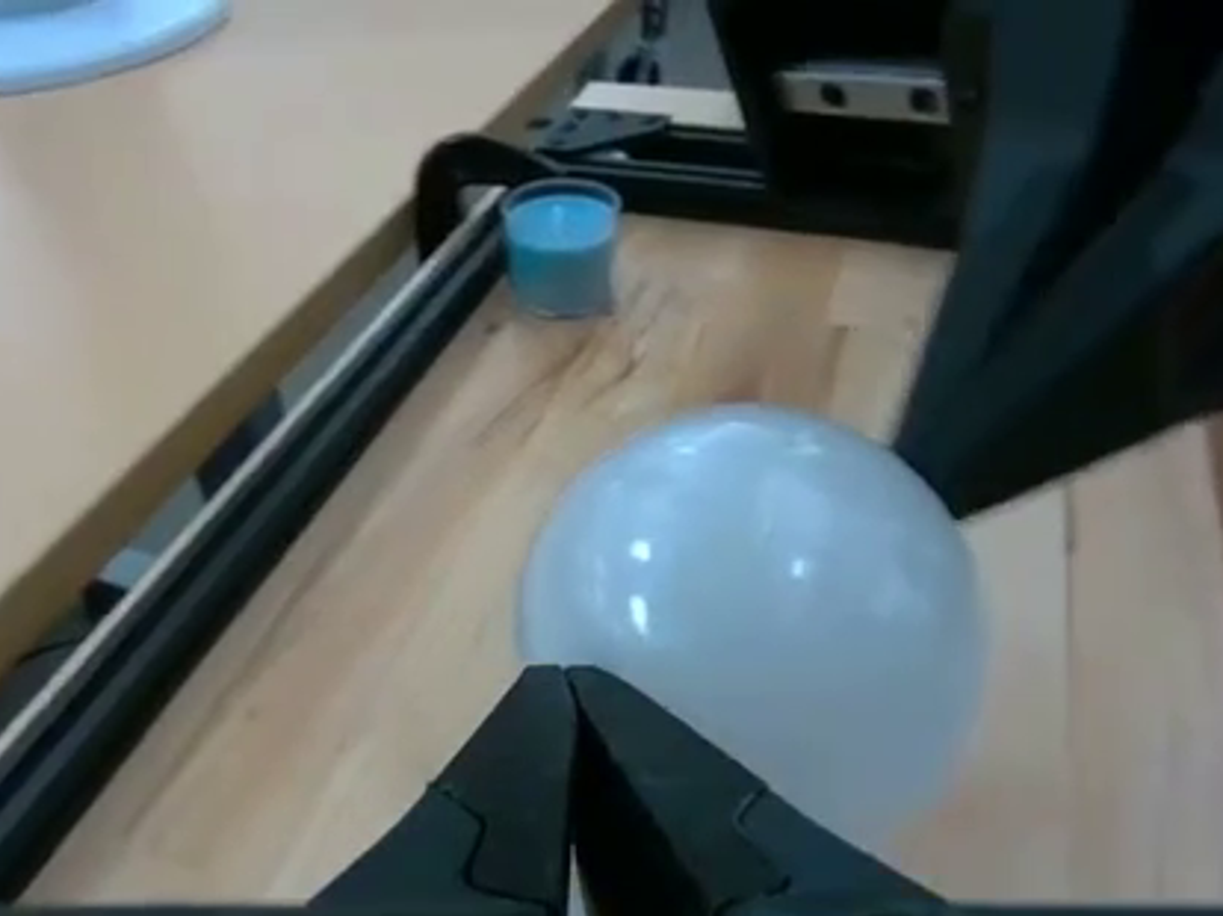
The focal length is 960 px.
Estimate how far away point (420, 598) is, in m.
0.309
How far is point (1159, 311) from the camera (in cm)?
11.3
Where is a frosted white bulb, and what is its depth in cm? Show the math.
Pixel: (748, 574)
Edge pixels: (576, 482), (976, 704)
Size in the image = √((976 − 576)² + (704 − 482)²) = 457 px
Actual size ≈ 5.8 cm
Depth = focal length × actual size ÷ size in the image = 960 × 5.8 ÷ 457 = 12.2 cm
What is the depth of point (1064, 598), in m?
0.289
